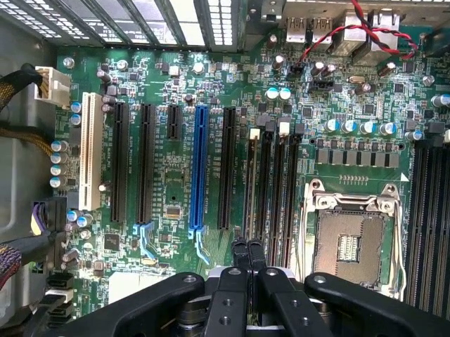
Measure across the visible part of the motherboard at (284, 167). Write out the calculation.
True size ~ 27.0 cm
Opposite edges: (57, 180), (413, 160)
Size in the image = sqrt((413 - 57)**2 + (180 - 160)**2) = 357 px
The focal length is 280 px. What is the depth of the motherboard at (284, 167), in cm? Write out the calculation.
Distance from the camera = focal length * true size / size in the image = 280 * 27.0 / 357 = 21.2 cm
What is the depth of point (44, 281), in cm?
21.3
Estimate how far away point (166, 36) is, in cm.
19.1
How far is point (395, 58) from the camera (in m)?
0.20
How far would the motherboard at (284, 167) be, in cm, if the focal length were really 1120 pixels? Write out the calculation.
Distance from the camera = focal length * true size / size in the image = 1120 * 27.0 / 357 = 84.7 cm
